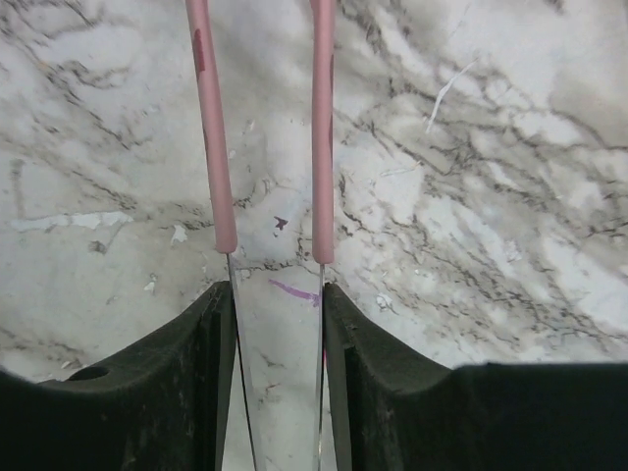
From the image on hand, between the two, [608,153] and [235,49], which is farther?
[608,153]

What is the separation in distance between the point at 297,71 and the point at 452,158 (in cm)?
8.4

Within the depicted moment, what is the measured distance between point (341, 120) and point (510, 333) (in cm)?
13.4

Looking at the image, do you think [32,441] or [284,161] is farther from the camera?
[284,161]

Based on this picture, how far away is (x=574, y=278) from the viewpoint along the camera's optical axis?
219mm

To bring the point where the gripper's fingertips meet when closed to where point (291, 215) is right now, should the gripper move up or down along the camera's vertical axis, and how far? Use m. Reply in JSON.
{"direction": "up", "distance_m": 0.029}

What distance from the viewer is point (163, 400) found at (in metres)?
0.064

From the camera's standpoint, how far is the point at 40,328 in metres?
0.188

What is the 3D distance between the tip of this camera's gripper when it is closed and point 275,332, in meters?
0.059

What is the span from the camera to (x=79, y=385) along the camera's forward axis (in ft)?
0.201

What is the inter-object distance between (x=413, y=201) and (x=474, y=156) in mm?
37

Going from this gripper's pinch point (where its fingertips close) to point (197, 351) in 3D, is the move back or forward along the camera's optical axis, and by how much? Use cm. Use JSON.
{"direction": "back", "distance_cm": 6.1}

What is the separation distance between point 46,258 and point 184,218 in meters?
0.065

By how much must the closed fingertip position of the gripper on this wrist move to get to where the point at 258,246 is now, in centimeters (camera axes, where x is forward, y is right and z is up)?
(4.9, -1.4, 1.5)

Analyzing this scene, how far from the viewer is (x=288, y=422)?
205mm

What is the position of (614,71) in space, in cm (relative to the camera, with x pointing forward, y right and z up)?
(21.4, 14.7, 8.1)

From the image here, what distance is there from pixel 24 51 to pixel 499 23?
218 millimetres

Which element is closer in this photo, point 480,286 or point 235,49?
point 235,49

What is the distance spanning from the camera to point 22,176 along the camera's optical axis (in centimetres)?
18.2

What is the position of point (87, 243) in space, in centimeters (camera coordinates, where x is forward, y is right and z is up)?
(18.8, -10.3, -0.4)

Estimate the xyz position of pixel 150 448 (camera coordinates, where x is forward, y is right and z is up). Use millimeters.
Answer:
(59, -23, -30)

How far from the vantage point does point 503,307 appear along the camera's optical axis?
0.706 ft

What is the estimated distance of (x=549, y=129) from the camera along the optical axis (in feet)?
0.696

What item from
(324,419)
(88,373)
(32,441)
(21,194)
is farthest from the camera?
(324,419)

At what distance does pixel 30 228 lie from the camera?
18.4 centimetres

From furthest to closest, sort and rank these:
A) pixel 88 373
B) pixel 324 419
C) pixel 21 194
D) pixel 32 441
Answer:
pixel 324 419, pixel 21 194, pixel 88 373, pixel 32 441

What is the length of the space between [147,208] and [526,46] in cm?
19.5
